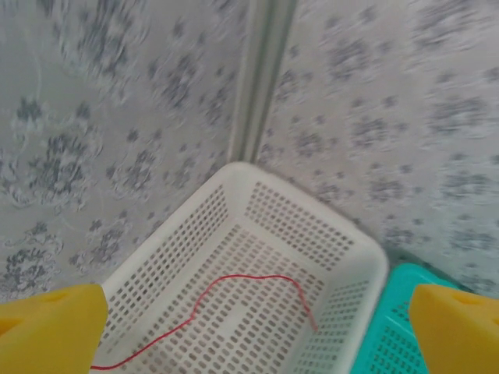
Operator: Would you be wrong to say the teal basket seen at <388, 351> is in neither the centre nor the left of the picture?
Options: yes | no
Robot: no
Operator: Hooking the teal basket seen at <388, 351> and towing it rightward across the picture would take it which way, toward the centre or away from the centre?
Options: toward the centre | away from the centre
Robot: away from the centre
